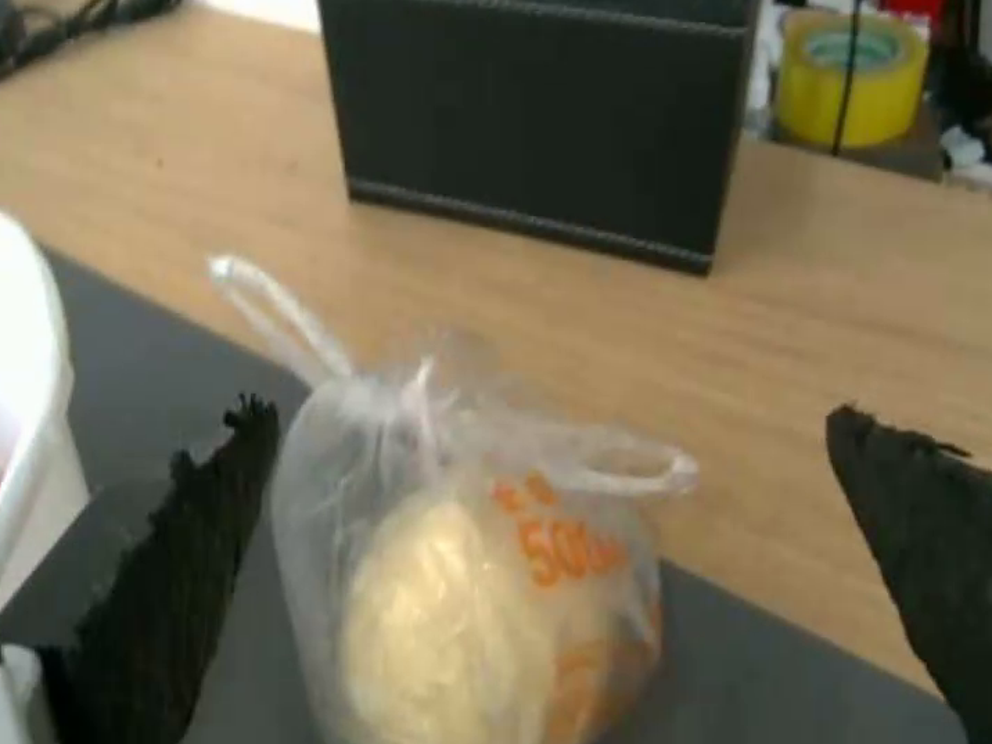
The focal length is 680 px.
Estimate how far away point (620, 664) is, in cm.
18.7
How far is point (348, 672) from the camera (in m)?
0.178
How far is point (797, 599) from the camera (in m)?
0.226
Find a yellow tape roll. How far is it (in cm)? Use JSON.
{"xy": [863, 76], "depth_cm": 60.2}
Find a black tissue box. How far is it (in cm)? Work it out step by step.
Pixel: (541, 81)
Endpoints: (324, 43), (745, 103)
Size in the image = √((745 - 324)² + (103 - 43)²) = 425 px
Actual size ≈ 20.0 cm
Distance = focal length · actual size / size in the image = 680 · 20.0 / 425 = 32.0 cm
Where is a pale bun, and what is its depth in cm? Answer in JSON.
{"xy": [474, 622], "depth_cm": 16.9}
